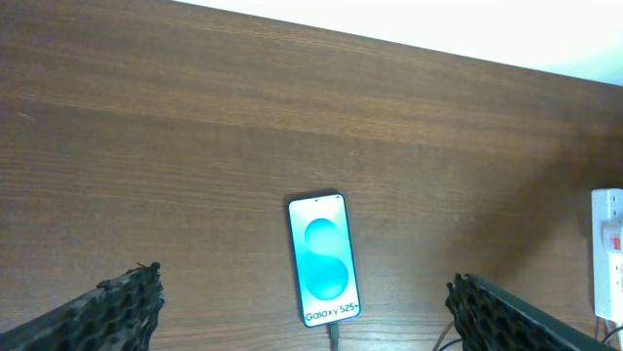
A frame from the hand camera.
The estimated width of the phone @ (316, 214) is 3in.
